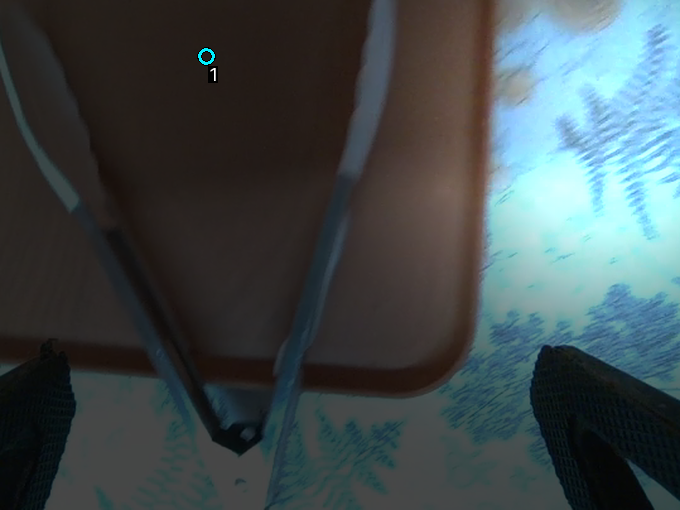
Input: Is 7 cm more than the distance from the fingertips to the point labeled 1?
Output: No.
